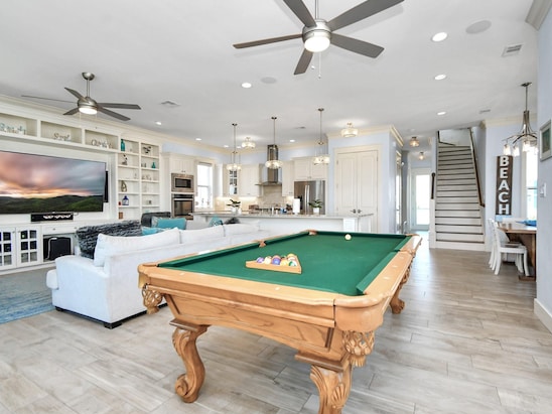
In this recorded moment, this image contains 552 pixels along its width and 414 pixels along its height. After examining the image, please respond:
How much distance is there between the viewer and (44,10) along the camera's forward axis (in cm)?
279

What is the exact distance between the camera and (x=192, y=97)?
16.4 feet

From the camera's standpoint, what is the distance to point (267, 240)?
2.67 m

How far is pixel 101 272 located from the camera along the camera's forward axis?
2798 mm

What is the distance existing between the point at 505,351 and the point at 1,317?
4640 mm

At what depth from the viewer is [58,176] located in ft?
19.1

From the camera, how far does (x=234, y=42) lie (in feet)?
10.7

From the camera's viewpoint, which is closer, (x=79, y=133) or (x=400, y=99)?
(x=400, y=99)

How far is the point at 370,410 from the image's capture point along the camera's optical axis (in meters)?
1.59

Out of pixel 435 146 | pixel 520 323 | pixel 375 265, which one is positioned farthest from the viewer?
pixel 435 146

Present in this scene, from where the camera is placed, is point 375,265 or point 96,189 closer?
point 375,265

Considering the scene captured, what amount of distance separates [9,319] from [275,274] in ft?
10.2

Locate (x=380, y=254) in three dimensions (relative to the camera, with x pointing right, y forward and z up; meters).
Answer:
(0.78, 2.12, -0.35)

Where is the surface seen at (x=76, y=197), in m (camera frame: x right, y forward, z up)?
(-4.05, 6.06, 0.19)

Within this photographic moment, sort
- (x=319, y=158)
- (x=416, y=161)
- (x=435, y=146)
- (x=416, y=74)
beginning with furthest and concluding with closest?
(x=416, y=161), (x=435, y=146), (x=319, y=158), (x=416, y=74)

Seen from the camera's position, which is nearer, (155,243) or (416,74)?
(155,243)

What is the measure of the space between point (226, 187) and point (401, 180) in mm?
6133

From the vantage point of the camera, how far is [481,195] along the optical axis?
6945 mm

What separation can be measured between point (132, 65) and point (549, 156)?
476 centimetres

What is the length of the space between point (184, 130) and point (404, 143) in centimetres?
660

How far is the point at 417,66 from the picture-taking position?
373cm

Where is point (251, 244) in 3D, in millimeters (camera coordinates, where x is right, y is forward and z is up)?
(-199, 2390, -307)

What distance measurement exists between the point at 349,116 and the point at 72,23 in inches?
182
